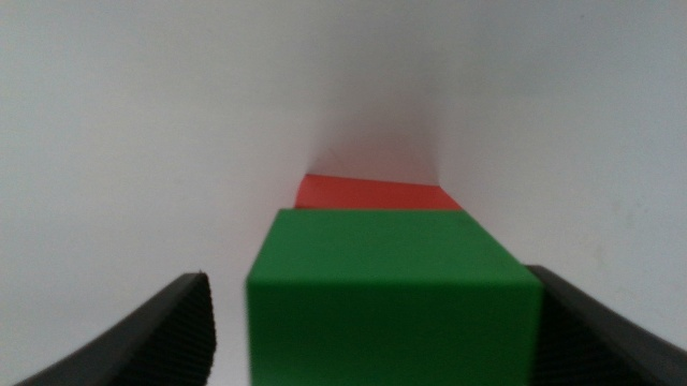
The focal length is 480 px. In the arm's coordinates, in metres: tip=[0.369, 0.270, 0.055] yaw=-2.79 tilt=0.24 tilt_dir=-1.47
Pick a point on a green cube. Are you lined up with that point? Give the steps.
Green cube: at (392, 290)
Where the gripper would land: (366, 326)
Offset right in the picture ≈ 0.001 m
Offset up in the picture ≈ 0.018 m
Picture right, in the arm's axes = (cos(yaw), sin(yaw)) = (cos(-2.79), sin(-2.79)) = (-0.939, -0.344)
Picture up, in the arm's axes = (-sin(yaw), cos(yaw)) = (0.344, -0.939)
Move = offset right × picture right + offset up × picture up = 0.001 × (-0.939, -0.344) + 0.018 × (0.344, -0.939) = (0.005, -0.017) m
Target = tip + move = (0.369, 0.270) + (0.005, -0.017) = (0.374, 0.253) m
Length of the move = √(0.005² + (-0.017)²) = 0.018 m
Lined up (within 0.02 m)? 0.018 < 0.02, so yes
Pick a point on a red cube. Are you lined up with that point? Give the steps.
Red cube: at (369, 193)
Where the gripper would land: (366, 326)
Offset right in the picture ≈ 0.006 m
Offset up in the picture ≈ 0.028 m
Picture right, in the arm's axes = (cos(yaw), sin(yaw)) = (cos(-2.79), sin(-2.79)) = (-0.939, -0.344)
Picture up, in the arm's axes = (-sin(yaw), cos(yaw)) = (0.344, -0.939)
Move = offset right × picture right + offset up × picture up = 0.006 × (-0.939, -0.344) + 0.028 × (0.344, -0.939) = (0.004, -0.028) m
Target = tip + move = (0.369, 0.270) + (0.004, -0.028) = (0.373, 0.242) m
Length of the move = √(0.004² + (-0.028)²) = 0.028 m
Lined up (within 0.02 m)? 0.028 ≥ 0.02, so no
